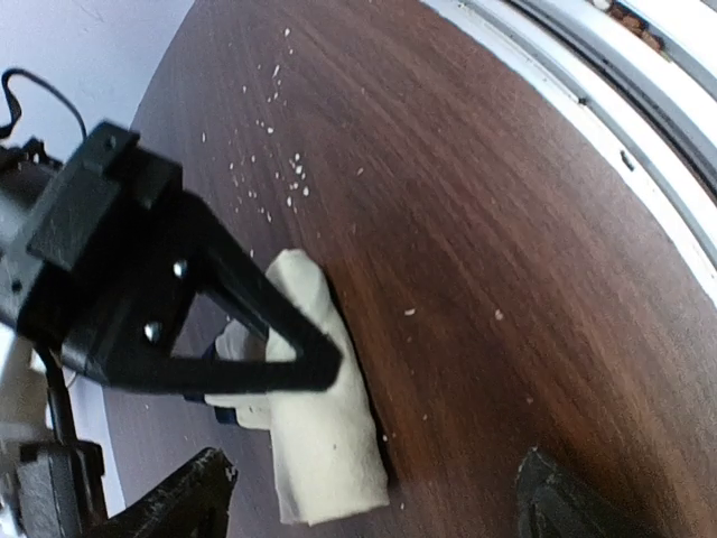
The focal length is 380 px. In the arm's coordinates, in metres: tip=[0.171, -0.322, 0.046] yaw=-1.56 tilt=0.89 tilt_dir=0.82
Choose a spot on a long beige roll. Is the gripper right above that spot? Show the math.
Long beige roll: at (329, 473)
Going straight down, the gripper lands at: (442, 446)
Offset right in the image ≈ -0.025 m
Offset up in the image ≈ -0.008 m
Image right, in the arm's axes = (cos(yaw), sin(yaw)) = (cos(-1.56), sin(-1.56)) = (0.011, -1.000)
Image up, in the arm's axes = (-sin(yaw), cos(yaw)) = (1.000, 0.011)
Move = offset right × image right + offset up × image up = -0.025 × (0.011, -1.000) + (-0.008) × (1.000, 0.011) = (-0.008, 0.025) m
Goal = tip + move = (0.171, -0.322) + (-0.008, 0.025) = (0.163, -0.297) m
Distance to move = √((-0.008)² + 0.025²) = 0.026 m
Lined up (within 0.02 m)? 0.026 ≥ 0.02, so no
